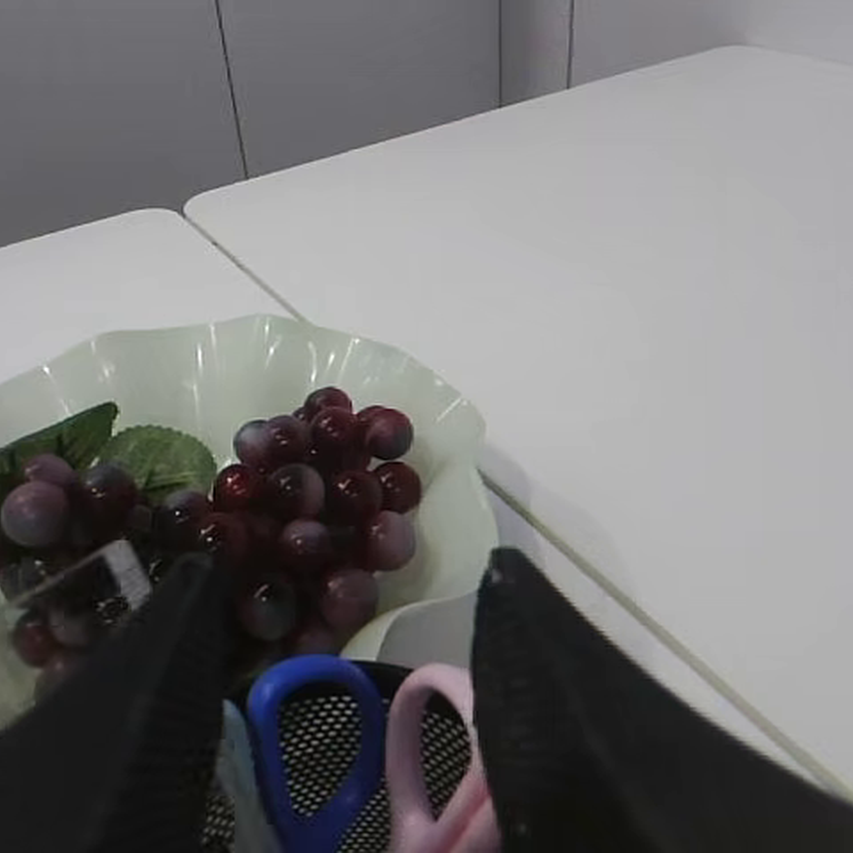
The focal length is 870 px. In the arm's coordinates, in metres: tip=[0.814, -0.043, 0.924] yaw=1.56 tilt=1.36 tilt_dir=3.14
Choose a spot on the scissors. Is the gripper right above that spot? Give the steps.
Scissors: at (366, 747)
Spot straight below the gripper: (351, 811)
Gap right in the image ≈ 0.004 m
Gap up in the image ≈ 0.010 m
Image right, in the arm's axes = (cos(yaw), sin(yaw)) = (cos(1.56), sin(1.56)) = (0.011, 1.000)
Image up, in the arm's axes = (-sin(yaw), cos(yaw)) = (-1.000, 0.011)
Move = gap right × image right + gap up × image up = 0.004 × (0.011, 1.000) + 0.010 × (-1.000, 0.011) = (-0.010, 0.004) m
Goal = tip + move = (0.814, -0.043) + (-0.010, 0.004) = (0.804, -0.039) m
Distance to move = √((-0.010)² + 0.004²) = 0.011 m
Lined up (within 0.02 m)? 0.011 < 0.02, so yes
